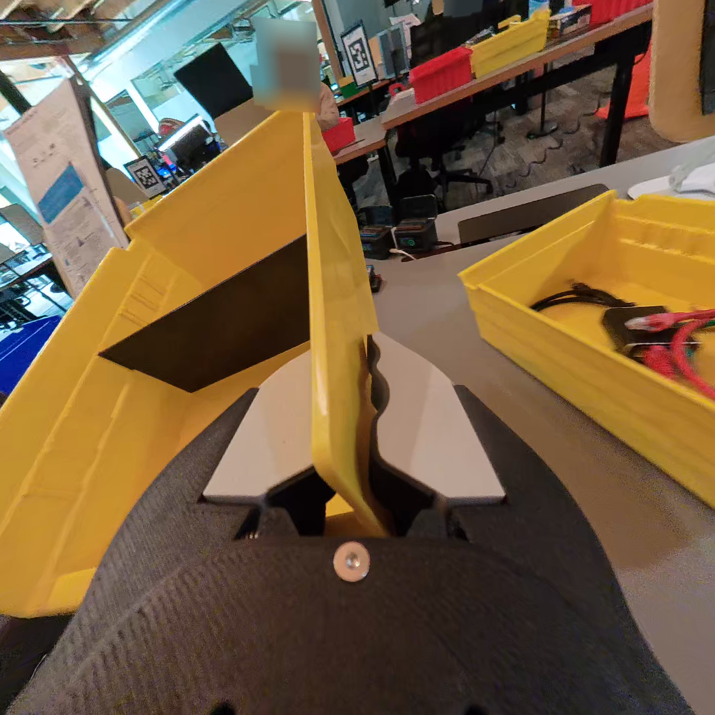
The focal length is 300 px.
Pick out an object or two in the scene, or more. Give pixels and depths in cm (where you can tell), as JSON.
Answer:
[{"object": "switch", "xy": [617, 322], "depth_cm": 30.4}, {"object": "black divider", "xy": [216, 333], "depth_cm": 22.5}, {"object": "yellow bin", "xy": [329, 270]}]

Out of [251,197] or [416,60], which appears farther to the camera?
[416,60]

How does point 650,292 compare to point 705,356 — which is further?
point 650,292

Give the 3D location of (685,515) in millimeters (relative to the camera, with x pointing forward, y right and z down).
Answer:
(225, 246, 118)

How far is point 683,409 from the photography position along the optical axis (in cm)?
18.1

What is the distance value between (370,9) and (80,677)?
683.5 cm

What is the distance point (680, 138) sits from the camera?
0.34 metres

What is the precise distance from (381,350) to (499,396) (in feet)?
0.92

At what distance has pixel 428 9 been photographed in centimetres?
367.9

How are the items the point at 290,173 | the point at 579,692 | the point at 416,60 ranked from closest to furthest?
1. the point at 579,692
2. the point at 290,173
3. the point at 416,60

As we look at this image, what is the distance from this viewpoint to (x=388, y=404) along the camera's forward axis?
88 millimetres

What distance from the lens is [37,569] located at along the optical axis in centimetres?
16.0

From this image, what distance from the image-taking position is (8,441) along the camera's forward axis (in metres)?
0.17

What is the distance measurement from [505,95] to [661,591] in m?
1.92

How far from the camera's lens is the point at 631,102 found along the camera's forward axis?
2191mm

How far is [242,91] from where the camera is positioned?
1.45 metres

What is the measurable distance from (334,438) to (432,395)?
0.110 feet

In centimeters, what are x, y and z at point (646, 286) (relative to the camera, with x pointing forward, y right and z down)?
(35.4, 34.0, -8.3)
